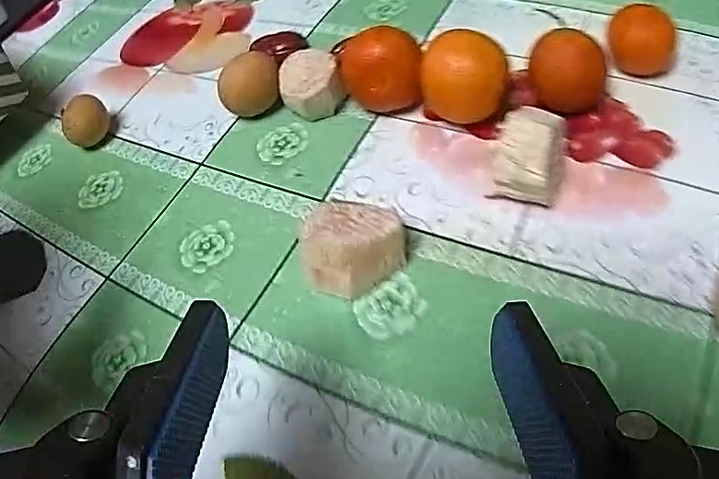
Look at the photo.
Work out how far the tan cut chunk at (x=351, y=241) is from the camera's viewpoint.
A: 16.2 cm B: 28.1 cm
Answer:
A: 16.2 cm
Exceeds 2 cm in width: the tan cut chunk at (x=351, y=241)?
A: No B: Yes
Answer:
B: Yes
